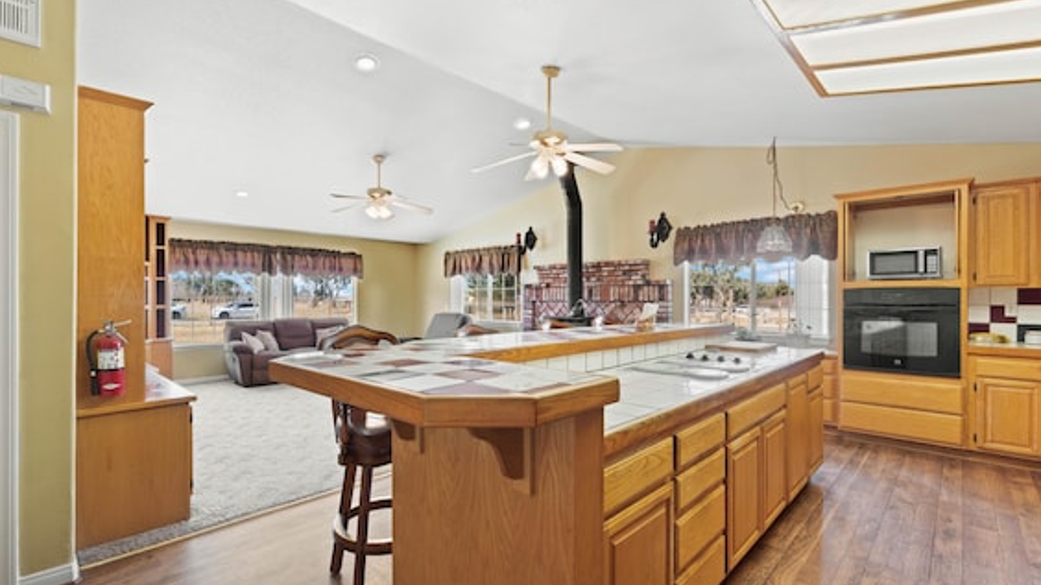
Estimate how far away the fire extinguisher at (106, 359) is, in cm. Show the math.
Endpoints: (107, 321), (103, 397)
Actual span ~ 36.6 cm
Span in pixels = sqrt((107 - 103)**2 + (397 - 321)**2) = 76 px
Focal length ~ 520 px
Depth = focal length * actual span / span in pixels = 520 * 36.6 / 76 = 250.4 cm
